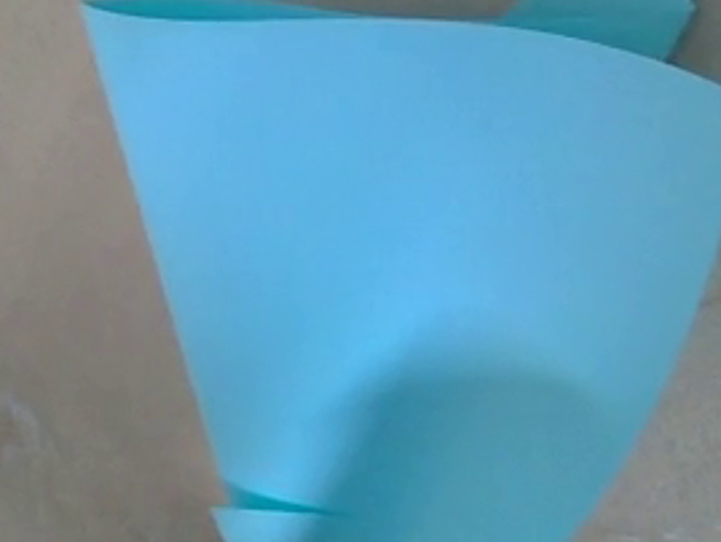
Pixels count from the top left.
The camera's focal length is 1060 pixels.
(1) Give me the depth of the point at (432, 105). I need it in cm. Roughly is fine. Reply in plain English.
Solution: The point at (432, 105) is at a depth of 14 centimeters.
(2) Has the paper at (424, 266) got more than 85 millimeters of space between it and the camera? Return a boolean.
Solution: true
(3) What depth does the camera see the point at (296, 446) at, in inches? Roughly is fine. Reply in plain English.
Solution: Looking through the camera, the point at (296, 446) is about 8 inches away.
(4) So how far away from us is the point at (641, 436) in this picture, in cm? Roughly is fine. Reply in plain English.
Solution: The point at (641, 436) has a depth from the camera of 16 centimeters.
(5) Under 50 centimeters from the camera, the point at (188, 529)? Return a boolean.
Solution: true
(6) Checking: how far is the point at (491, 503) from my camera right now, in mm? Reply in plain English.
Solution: The point at (491, 503) sits 174 millimeters from the camera.
